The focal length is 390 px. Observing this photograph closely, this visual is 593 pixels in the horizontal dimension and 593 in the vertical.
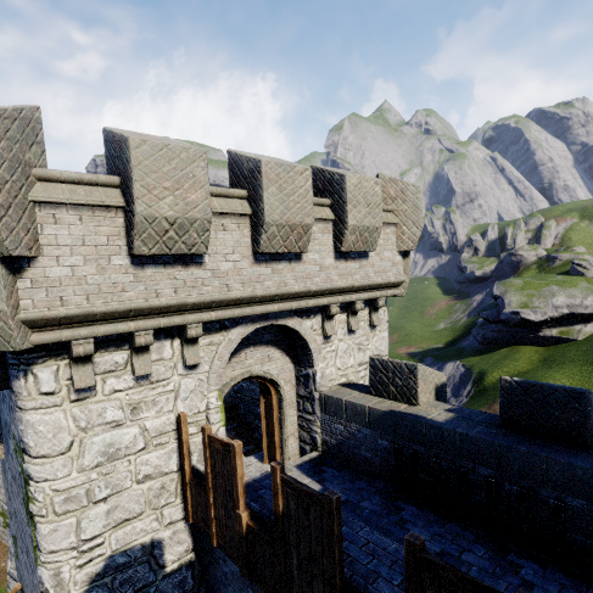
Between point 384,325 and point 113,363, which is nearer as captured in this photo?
point 113,363

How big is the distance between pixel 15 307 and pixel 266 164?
4.96 meters

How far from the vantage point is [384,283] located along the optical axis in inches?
441

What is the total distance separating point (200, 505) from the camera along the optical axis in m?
7.09

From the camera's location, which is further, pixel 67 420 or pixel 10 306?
pixel 67 420

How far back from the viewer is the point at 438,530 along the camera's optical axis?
23.1ft

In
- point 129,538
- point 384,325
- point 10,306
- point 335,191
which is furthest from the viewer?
point 384,325

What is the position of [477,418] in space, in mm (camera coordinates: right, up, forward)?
(3638, -2468, 7927)

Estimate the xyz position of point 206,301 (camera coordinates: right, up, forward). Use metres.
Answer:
(-1.74, -0.10, 7.39)

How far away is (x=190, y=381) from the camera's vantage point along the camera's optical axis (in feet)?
25.4

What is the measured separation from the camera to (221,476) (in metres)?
6.40

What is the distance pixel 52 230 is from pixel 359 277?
284 inches

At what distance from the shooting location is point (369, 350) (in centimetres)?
1168

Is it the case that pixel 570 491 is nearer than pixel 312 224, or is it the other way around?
pixel 570 491

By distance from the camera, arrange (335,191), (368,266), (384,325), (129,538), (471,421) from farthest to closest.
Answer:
(384,325) > (368,266) > (335,191) > (471,421) > (129,538)

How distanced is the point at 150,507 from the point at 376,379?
18.5 feet

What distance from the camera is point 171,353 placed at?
7.46 meters

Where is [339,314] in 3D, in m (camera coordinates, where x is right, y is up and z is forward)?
(1.15, -0.52, 10.75)

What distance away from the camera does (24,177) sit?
17.7 feet

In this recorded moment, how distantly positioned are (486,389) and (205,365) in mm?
40138

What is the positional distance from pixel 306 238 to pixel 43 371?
561 centimetres

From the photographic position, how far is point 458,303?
74113 mm

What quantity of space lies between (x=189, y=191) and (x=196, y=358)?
10.4ft
